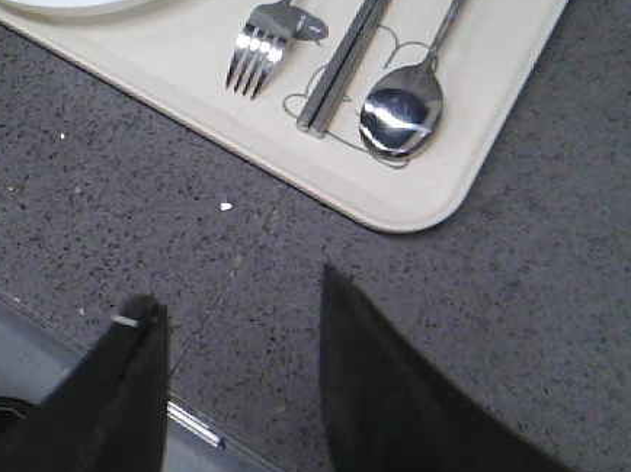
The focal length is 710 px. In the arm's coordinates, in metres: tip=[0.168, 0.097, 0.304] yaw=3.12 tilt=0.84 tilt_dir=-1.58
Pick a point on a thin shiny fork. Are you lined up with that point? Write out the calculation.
Thin shiny fork: pixel (275, 23)
Going straight down, the gripper lands at: (261, 451)
Offset right in the image ≈ 0.015 m
Offset up in the image ≈ 0.198 m
Image right, in the arm's axes = (cos(yaw), sin(yaw)) = (cos(3.12), sin(3.12)) = (-1.000, 0.022)
Image up, in the arm's axes = (-sin(yaw), cos(yaw)) = (-0.022, -1.000)
Move = offset right × image right + offset up × image up = 0.015 × (-1.000, 0.022) + 0.198 × (-0.022, -1.000) = (-0.019, -0.198) m
Target = tip + move = (0.168, 0.097) + (-0.019, -0.198) = (0.149, -0.101) m
Distance to move = √((-0.019)² + (-0.198)²) = 0.199 m
Lined up (within 0.02 m)? 0.199 ≥ 0.02, so no
